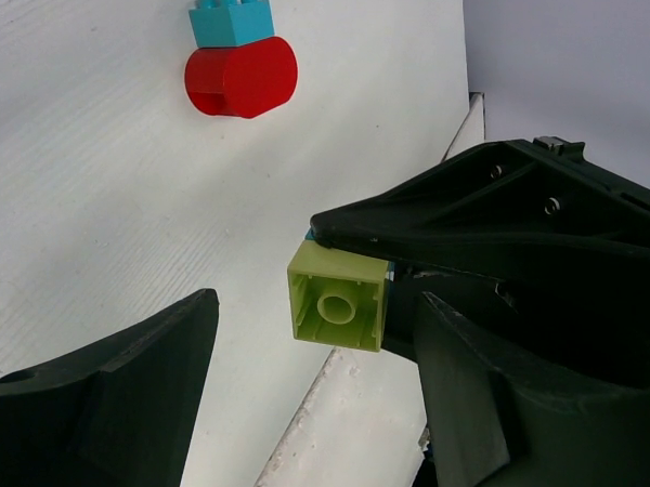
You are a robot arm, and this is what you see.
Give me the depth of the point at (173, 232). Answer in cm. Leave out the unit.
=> 25.2
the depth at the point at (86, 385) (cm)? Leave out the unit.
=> 7.1
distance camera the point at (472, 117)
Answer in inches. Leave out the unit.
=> 26.2
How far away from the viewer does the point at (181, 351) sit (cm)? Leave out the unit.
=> 11.5
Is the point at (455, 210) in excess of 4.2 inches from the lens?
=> yes
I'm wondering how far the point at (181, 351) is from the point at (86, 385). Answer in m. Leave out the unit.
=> 0.044
